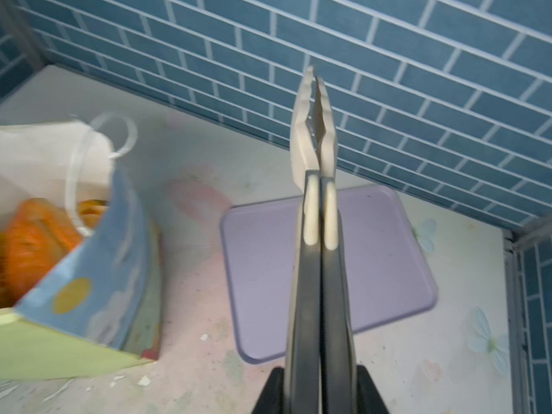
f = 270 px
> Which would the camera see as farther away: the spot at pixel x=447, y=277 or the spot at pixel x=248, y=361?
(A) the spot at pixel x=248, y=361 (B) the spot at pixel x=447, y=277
B
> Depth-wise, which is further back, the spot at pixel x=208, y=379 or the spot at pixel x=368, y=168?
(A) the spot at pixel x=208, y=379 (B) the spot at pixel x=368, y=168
B
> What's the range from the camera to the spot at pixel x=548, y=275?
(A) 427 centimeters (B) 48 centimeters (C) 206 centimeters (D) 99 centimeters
B
